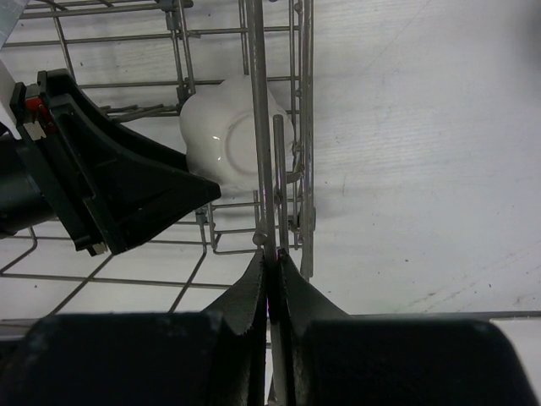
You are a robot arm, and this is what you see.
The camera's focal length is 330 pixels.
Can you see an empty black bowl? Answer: Nope
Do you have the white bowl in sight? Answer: Yep
